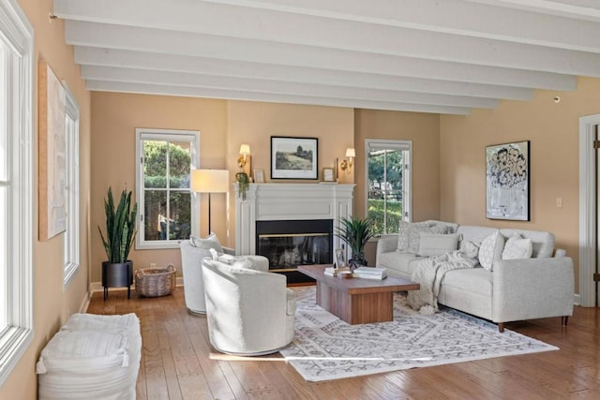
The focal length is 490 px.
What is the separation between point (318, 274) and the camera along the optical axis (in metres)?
5.11

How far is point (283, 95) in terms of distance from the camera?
5906 millimetres

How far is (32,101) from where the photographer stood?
2.31 meters

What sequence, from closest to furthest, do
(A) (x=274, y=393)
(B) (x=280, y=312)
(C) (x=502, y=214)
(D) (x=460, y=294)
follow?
(A) (x=274, y=393), (B) (x=280, y=312), (D) (x=460, y=294), (C) (x=502, y=214)

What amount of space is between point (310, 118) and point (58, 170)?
14.3 feet

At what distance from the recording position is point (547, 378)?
3238mm

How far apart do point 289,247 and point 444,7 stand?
13.8 feet

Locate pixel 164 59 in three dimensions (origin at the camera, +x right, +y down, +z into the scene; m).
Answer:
(-1.21, -1.26, 4.38)

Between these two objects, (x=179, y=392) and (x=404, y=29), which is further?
(x=404, y=29)

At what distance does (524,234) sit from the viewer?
4895 mm

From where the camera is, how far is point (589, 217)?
526 centimetres

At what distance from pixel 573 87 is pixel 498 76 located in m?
1.07

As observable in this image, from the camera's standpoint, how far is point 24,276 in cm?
221

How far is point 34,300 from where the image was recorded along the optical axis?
2.30 m

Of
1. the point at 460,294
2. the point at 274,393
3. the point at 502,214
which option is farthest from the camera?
the point at 502,214

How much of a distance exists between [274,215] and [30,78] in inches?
179

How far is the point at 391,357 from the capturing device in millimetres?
3633

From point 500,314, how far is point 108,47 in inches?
154

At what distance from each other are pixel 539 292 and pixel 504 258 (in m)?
0.48

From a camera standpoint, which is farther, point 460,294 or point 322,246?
point 322,246

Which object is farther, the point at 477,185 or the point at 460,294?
the point at 477,185

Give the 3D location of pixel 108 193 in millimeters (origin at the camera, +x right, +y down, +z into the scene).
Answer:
(-2329, -80, 5949)

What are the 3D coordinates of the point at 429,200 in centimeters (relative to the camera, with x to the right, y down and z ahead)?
(207, 1, 781)
